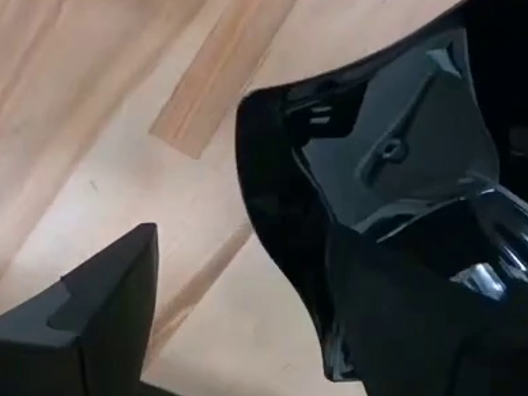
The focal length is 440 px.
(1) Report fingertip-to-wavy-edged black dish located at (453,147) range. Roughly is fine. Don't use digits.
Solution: five centimetres
